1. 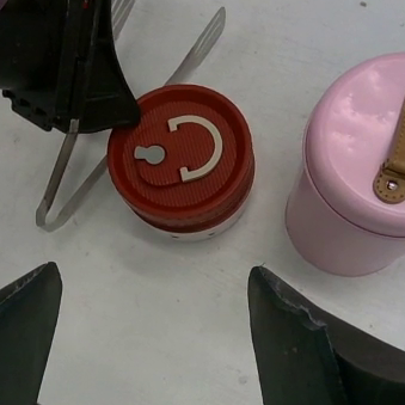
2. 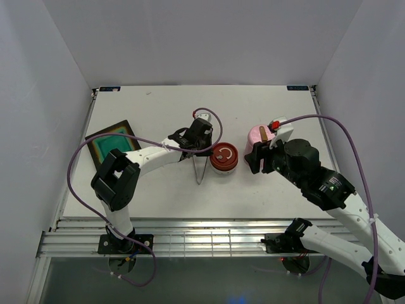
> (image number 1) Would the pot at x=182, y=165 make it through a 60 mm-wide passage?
no
